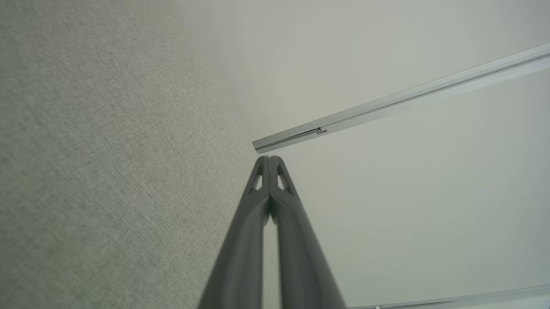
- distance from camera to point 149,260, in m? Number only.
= 0.157
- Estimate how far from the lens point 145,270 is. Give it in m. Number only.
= 0.152
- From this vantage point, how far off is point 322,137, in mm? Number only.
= 740
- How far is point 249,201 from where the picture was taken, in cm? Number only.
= 7.6
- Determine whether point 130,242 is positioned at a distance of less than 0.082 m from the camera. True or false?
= False.
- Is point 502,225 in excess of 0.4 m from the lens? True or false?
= True.
